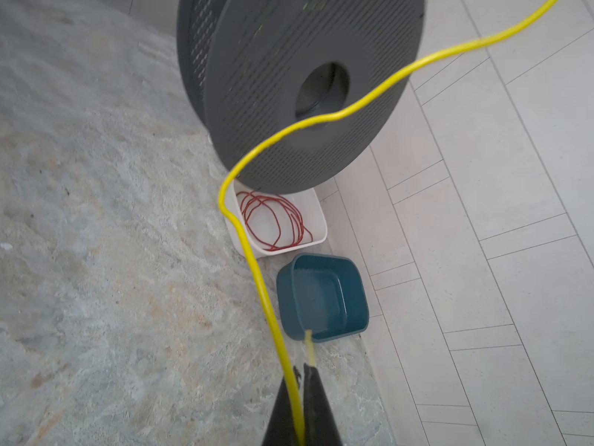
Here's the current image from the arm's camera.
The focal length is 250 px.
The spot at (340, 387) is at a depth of 528 mm.
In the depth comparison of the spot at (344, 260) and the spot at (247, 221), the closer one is the spot at (247, 221).
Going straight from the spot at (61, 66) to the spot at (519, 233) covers 793 mm.
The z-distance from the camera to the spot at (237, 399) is 371 mm.
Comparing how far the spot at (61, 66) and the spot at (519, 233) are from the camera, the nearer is the spot at (61, 66).
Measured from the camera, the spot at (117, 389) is 285 mm away.
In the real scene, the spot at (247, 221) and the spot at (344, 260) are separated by 257 mm, point to point.
